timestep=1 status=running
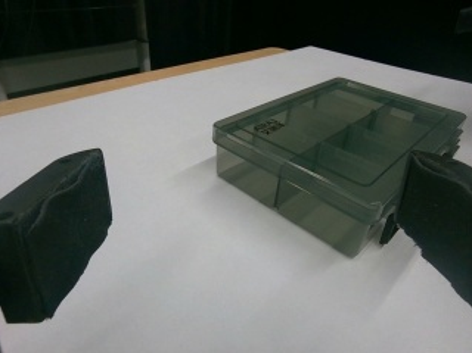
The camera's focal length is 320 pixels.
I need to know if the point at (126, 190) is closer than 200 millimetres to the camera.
No
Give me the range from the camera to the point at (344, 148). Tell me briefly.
The depth at the point at (344, 148) is 277 millimetres.
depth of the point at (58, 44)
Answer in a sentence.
Along the camera's viewing axis, the point at (58, 44) is 1722 millimetres out.
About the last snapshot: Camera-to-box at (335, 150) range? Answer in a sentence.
Looking through the camera, the box at (335, 150) is about 235 millimetres away.
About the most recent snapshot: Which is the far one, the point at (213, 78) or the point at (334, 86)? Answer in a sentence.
Depth comparison of the point at (213, 78) and the point at (334, 86): the farther is the point at (213, 78).
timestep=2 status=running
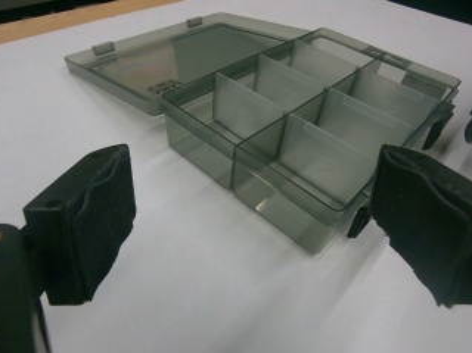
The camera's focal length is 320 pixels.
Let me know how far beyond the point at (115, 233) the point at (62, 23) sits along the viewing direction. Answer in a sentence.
Along the optical axis, the point at (62, 23) lies beyond the point at (115, 233) by 307 millimetres.
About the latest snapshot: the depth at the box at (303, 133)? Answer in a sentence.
The camera sees the box at (303, 133) at a depth of 200 millimetres.
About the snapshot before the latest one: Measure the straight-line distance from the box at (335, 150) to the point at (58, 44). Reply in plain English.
Straight-line distance, the box at (335, 150) to the point at (58, 44): 1948 millimetres.
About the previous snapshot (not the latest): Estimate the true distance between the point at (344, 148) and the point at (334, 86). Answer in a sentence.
The distance from the point at (344, 148) to the point at (334, 86) is 110 millimetres.
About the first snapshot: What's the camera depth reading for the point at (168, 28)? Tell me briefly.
The point at (168, 28) sits 2038 millimetres from the camera.
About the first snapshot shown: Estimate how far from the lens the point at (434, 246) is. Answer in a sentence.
The distance from the camera to the point at (434, 246) is 80 millimetres.
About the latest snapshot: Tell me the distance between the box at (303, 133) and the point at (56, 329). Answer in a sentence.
The Euclidean distance from the box at (303, 133) to the point at (56, 329) measures 165 millimetres.
